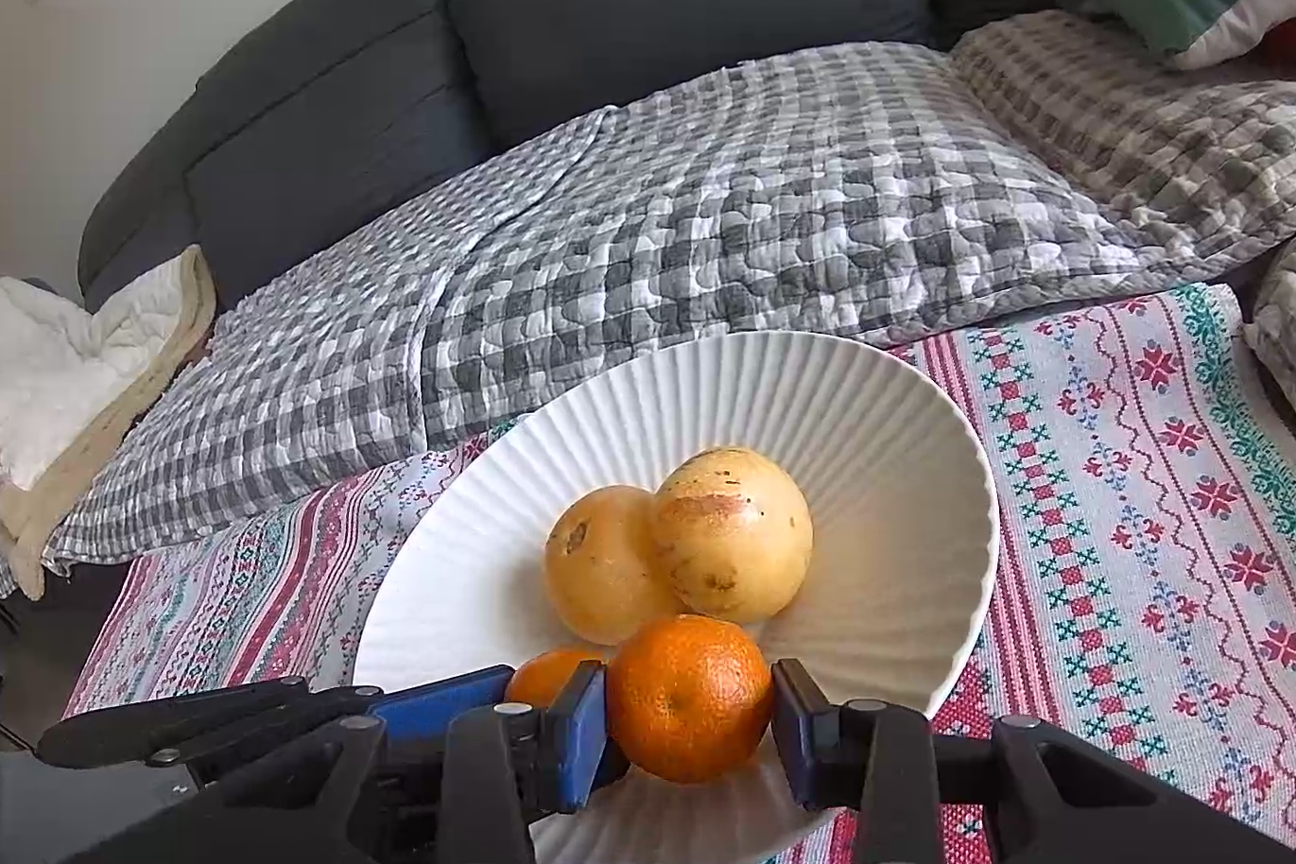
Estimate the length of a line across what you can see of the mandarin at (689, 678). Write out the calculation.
Physical size ≈ 3.3 cm
Endpoints: (687, 615), (693, 784)
Apparent size = √((693 - 687)² + (784 - 615)²) = 169 px
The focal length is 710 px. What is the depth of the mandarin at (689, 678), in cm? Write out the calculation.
Depth = focal length · physical size / apparent size = 710 · 3.3 / 169 = 13.9 cm
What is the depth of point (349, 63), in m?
0.749
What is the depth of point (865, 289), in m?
0.275
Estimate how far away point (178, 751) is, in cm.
12.9
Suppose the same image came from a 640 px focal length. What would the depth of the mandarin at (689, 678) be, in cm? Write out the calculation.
Depth = focal length · physical size / apparent size = 640 · 3.3 / 169 = 12.5 cm
